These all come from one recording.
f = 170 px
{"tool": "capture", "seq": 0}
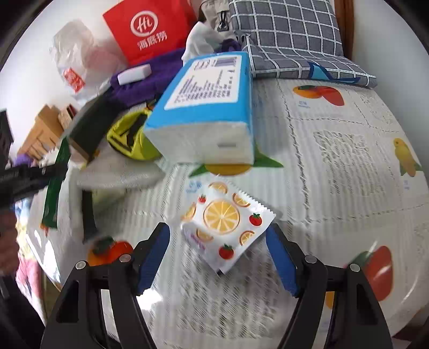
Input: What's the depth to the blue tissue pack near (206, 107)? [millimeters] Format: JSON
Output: {"estimate_mm": 117}
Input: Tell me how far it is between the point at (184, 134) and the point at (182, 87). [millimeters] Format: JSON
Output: {"estimate_mm": 59}
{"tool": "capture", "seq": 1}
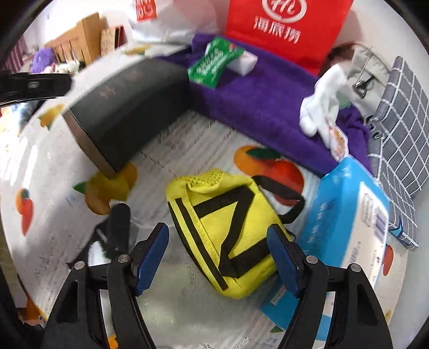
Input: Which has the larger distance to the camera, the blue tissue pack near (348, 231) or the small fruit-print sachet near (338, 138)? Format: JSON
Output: {"estimate": "small fruit-print sachet"}
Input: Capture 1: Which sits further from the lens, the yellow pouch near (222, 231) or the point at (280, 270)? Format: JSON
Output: {"estimate": "yellow pouch near (222, 231)"}
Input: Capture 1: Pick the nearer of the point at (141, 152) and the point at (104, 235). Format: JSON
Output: {"estimate": "point at (104, 235)"}
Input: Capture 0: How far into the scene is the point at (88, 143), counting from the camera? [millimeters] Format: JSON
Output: {"estimate_mm": 217}
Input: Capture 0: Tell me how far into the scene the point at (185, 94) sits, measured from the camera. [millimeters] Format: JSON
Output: {"estimate_mm": 133}
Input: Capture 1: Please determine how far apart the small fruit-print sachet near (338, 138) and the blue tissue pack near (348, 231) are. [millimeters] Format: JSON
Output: {"estimate_mm": 139}
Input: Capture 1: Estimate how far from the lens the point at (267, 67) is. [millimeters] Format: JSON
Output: {"estimate_mm": 253}
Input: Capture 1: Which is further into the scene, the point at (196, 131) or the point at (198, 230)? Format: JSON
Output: {"estimate": "point at (196, 131)"}
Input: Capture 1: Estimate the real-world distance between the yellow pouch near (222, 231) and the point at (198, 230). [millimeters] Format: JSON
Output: {"estimate_mm": 19}
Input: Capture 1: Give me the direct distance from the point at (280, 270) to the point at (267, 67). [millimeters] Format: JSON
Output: {"estimate_mm": 328}
